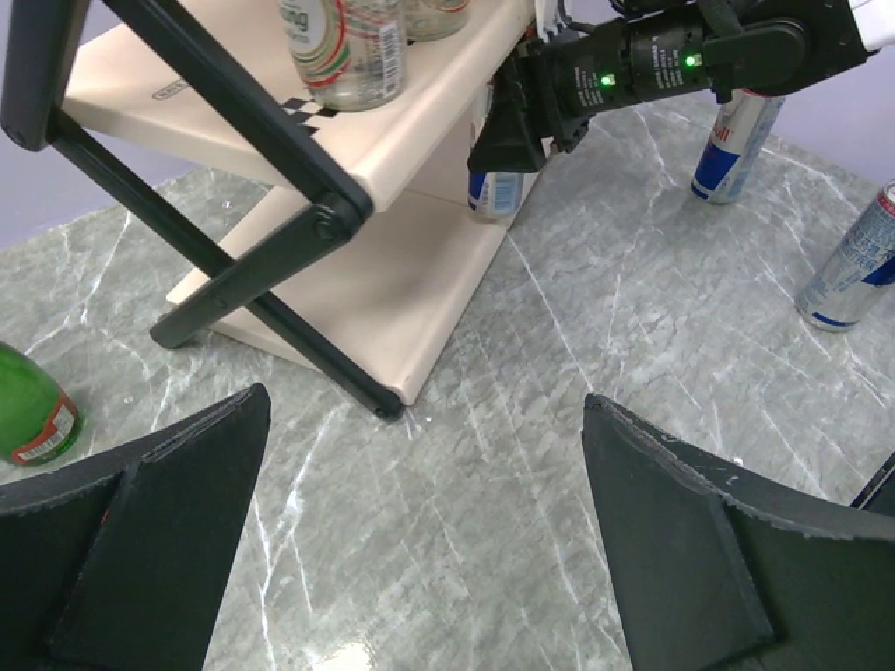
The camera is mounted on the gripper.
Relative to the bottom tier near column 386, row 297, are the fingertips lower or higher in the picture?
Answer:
lower
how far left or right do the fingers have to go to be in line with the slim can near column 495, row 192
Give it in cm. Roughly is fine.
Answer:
right 5 cm
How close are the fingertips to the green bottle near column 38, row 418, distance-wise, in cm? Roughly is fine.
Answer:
about 39 cm
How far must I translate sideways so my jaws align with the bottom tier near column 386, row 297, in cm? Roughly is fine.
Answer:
left 5 cm
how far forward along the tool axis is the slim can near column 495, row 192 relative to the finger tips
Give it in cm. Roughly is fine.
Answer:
about 35 cm
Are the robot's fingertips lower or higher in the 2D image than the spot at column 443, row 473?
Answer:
higher
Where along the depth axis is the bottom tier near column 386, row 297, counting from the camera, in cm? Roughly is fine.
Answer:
about 50 cm
